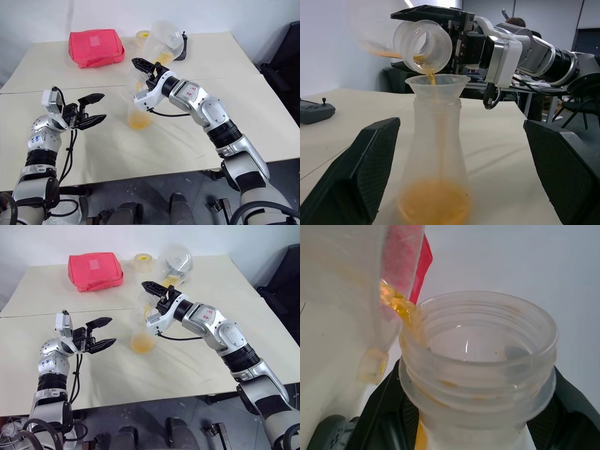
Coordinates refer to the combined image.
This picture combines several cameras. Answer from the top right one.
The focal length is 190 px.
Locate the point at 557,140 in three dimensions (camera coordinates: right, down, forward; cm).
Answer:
(4.2, 1.1, 7.2)

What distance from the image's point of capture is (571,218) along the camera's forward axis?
65 mm

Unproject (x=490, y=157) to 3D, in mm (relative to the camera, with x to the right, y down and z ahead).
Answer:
(72, 78, 323)

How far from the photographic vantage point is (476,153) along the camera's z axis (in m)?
0.33

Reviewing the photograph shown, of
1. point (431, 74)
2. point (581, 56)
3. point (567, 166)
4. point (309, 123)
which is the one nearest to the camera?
point (567, 166)

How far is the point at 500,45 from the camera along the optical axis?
0.609 feet

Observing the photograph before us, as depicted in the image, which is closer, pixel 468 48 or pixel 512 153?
pixel 468 48

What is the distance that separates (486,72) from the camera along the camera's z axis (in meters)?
0.21

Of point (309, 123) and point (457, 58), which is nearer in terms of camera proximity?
point (457, 58)

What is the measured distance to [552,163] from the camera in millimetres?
74

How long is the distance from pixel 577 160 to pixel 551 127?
0.02 metres

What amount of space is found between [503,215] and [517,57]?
6.90 inches

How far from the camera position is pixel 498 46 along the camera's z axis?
7.30 inches

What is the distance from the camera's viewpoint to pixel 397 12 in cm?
16.6

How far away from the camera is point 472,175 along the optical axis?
27.0cm

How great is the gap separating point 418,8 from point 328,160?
274 mm

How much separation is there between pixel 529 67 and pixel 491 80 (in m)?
0.11

